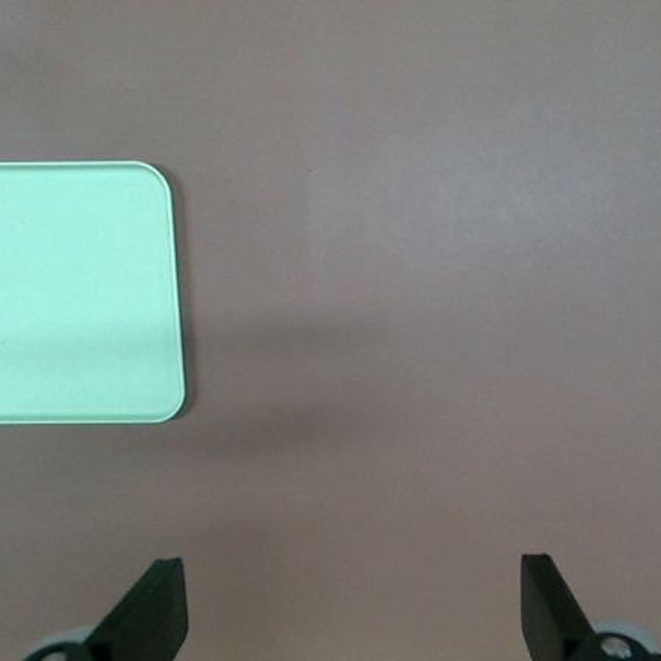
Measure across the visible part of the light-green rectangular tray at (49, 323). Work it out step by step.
True span ~ 26.7 cm
Edge pixels: (50, 163), (50, 421)
Span in pixels = 421 - 163 = 258 px
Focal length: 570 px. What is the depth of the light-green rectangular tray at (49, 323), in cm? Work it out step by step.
Distance = focal length * true span / span in pixels = 570 * 26.7 / 258 = 59.0 cm
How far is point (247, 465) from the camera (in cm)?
62.1
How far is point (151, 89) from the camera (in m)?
0.553
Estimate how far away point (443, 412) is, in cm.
61.0
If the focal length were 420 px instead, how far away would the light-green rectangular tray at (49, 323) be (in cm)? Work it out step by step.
Distance = focal length * true span / span in pixels = 420 * 26.7 / 258 = 43.5 cm
